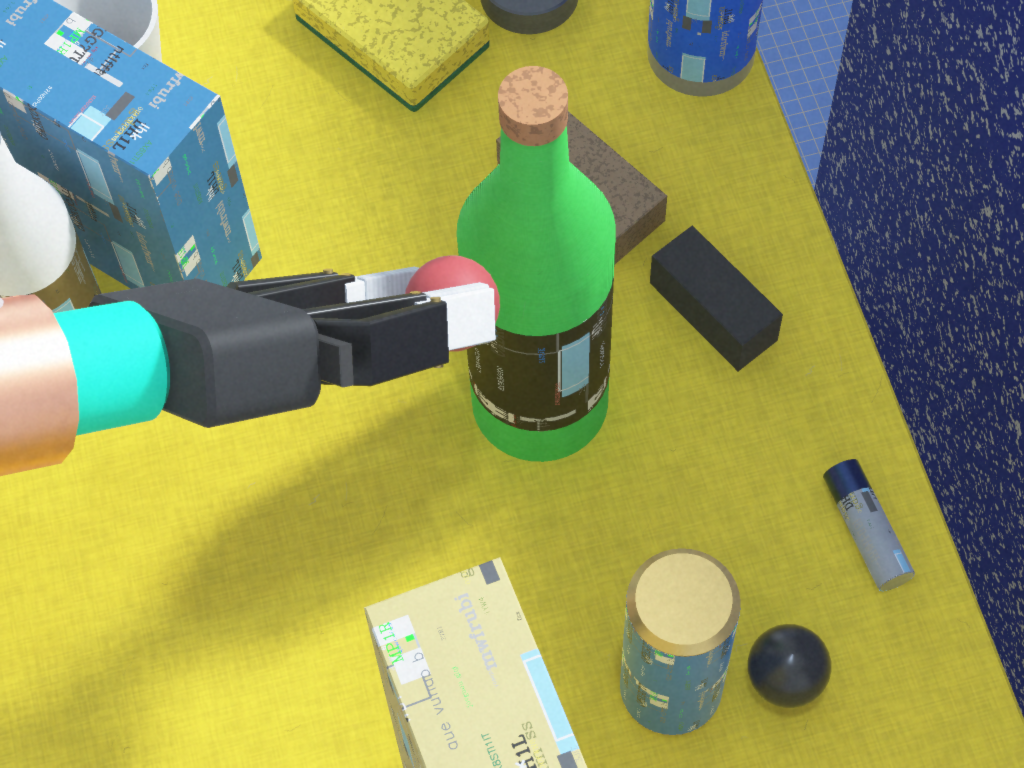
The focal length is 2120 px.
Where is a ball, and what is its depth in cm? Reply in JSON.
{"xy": [789, 666], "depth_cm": 106.2}
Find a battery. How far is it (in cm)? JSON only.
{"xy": [868, 525], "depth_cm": 111.7}
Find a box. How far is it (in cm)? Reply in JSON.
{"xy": [715, 298], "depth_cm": 116.4}
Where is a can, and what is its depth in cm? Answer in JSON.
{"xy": [677, 640], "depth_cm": 97.2}
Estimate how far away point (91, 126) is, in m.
1.062
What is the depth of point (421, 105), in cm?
126.0
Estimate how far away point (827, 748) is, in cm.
108.5
